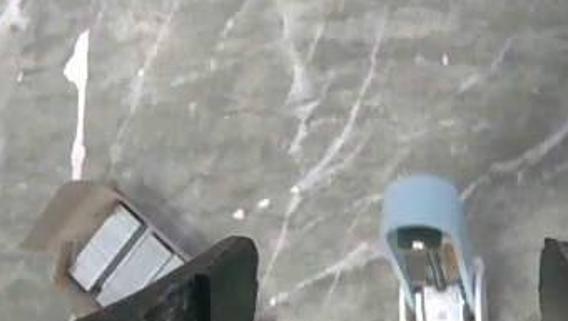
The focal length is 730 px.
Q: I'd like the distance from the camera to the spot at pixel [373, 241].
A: Roughly 26.8 centimetres.
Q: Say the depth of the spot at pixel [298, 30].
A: Roughly 28.2 centimetres.
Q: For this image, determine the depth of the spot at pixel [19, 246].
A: Roughly 31.8 centimetres.
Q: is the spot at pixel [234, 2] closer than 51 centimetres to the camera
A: Yes.
